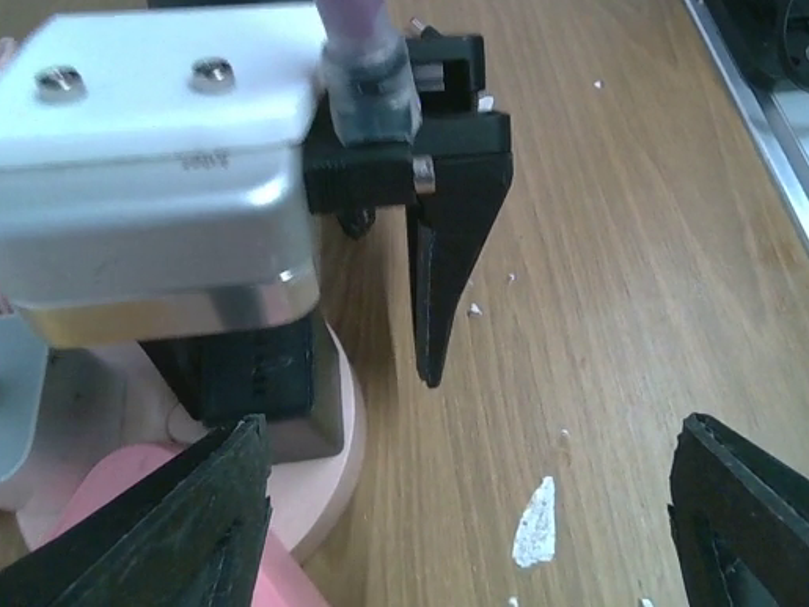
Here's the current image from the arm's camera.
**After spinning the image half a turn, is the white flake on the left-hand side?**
Yes.

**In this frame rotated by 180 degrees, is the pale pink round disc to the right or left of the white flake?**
Right.

